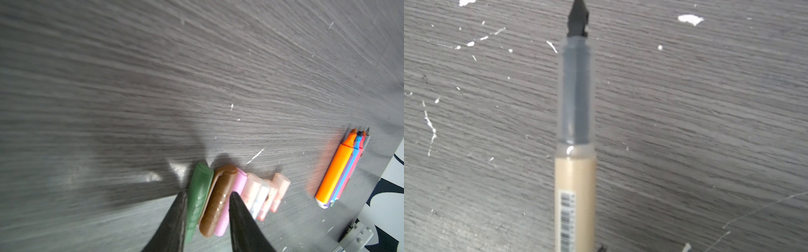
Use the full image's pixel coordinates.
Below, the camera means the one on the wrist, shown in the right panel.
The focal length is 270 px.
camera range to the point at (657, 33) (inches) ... 6.1
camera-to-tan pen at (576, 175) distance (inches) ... 2.9
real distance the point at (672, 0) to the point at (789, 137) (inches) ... 3.6
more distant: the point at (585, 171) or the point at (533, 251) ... point at (533, 251)
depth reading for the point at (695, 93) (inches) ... 6.0
